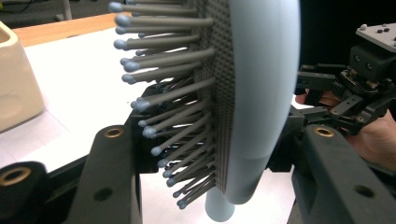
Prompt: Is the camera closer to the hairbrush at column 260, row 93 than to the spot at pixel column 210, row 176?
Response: Yes.

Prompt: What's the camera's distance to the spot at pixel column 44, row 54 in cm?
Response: About 35.3 cm from the camera.

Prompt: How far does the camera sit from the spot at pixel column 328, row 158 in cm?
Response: The depth is 6.4 cm.

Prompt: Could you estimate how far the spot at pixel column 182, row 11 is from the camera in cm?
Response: 6.5 cm, roughly.

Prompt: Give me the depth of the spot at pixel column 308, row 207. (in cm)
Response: 7.1 cm.

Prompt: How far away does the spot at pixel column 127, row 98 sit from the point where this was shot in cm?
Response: It's about 33.7 cm away.

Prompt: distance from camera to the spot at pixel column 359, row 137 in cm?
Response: The depth is 27.3 cm.

